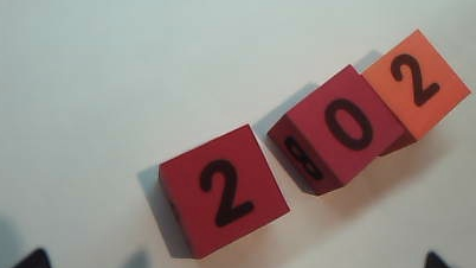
Is the red block at [220, 187] too wide to fit between gripper fingers opened all the way to 0.07 m?
[A] Yes
[B] No

B

To bring the red block at [220, 187] to the orange block at [412, 78], is the motion to the right or to the left in the image?
[A] right
[B] left

A

When the red block at [220, 187] is moved to the orange block at [412, 78], is the motion up or down in the image?
[A] up
[B] down

A

